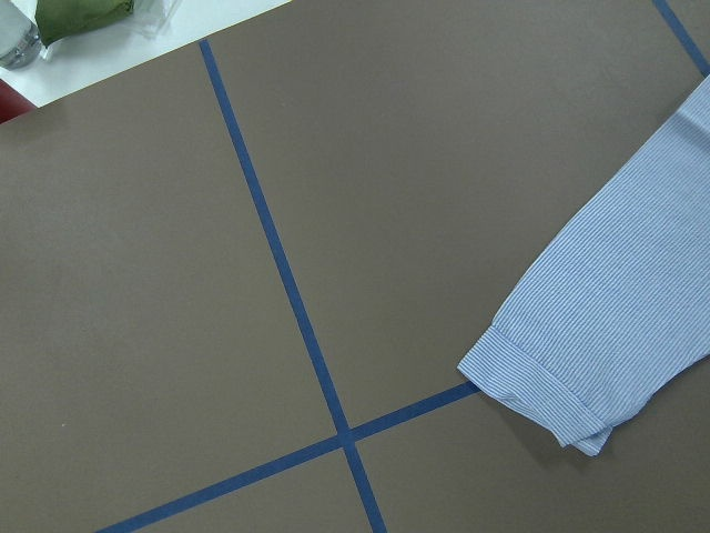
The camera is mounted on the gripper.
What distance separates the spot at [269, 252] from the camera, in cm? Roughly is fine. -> 45 cm or so.
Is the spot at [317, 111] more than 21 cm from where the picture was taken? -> yes
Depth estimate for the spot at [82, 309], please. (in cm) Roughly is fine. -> I'd estimate 45 cm.
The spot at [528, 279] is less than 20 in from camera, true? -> yes
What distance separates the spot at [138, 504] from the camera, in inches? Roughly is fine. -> Maybe 16 in.
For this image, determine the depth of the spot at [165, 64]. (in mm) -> Depth: 504 mm.
